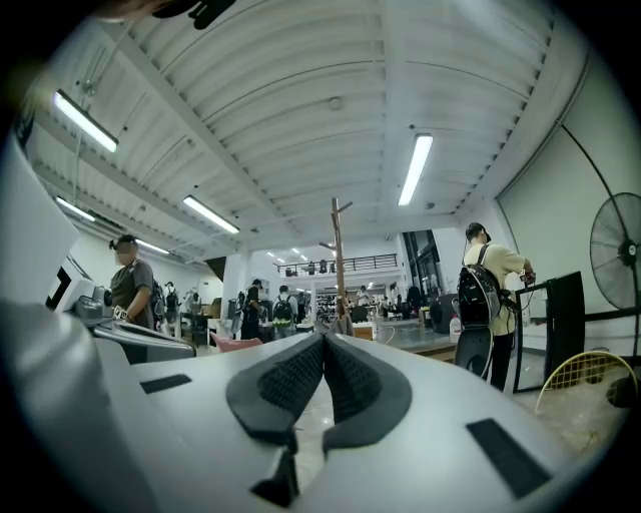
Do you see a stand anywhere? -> yes
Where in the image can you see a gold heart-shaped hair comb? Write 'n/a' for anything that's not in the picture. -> n/a
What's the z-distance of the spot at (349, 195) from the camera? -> The camera is separated from the spot at (349, 195) by 275 cm.
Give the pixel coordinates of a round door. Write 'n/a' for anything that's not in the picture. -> n/a
